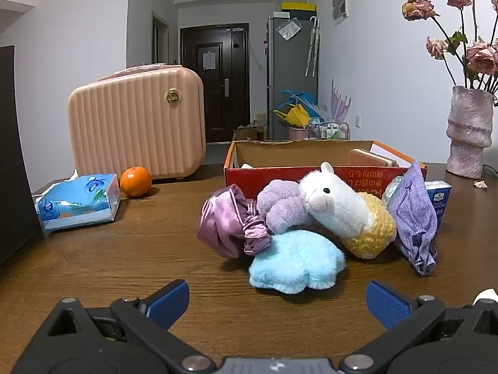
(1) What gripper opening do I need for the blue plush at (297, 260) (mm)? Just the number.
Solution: 94
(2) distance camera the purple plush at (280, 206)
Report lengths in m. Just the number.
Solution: 0.28
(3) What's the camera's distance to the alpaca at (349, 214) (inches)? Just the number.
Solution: 11
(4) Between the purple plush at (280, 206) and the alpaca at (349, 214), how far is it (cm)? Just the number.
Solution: 7
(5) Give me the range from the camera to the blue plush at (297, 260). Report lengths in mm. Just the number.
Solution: 252
